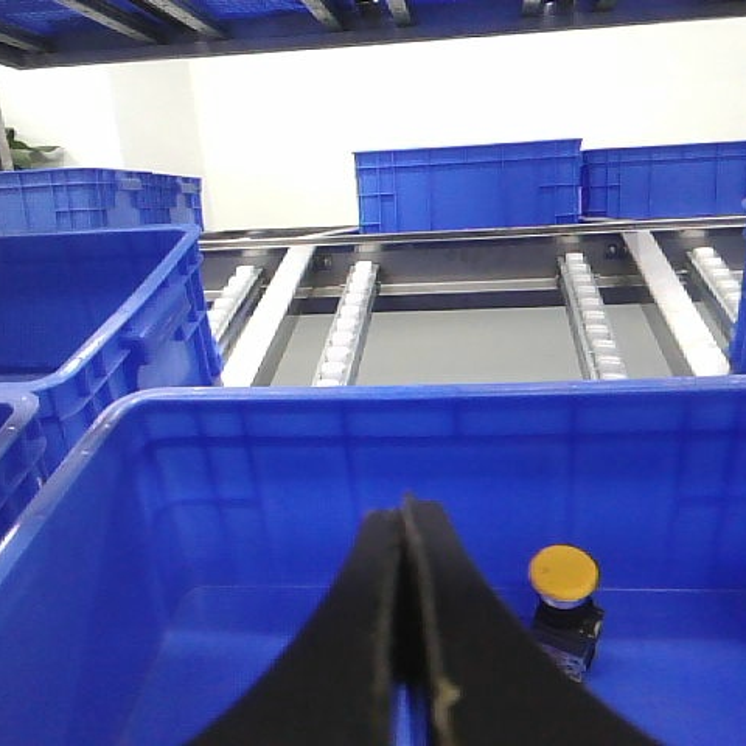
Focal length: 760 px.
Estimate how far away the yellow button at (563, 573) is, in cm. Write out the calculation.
True span ≈ 3.7 cm
Edges: (533, 558), (594, 588)
Span in the image = √((594 - 533)² + (588 - 558)²) = 68 px
Depth = focal length · true span / span in the image = 760 · 3.7 / 68 = 41.4 cm
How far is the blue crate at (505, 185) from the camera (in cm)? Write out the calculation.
True span ≈ 40.1 cm
Edges: (359, 193), (579, 181)
Span in the image = √((579 - 359)² + (193 - 181)²) = 220 px
Depth = focal length · true span / span in the image = 760 · 40.1 / 220 = 138.5 cm
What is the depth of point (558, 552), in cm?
44.0
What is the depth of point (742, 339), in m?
0.71
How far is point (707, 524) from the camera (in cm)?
47.6
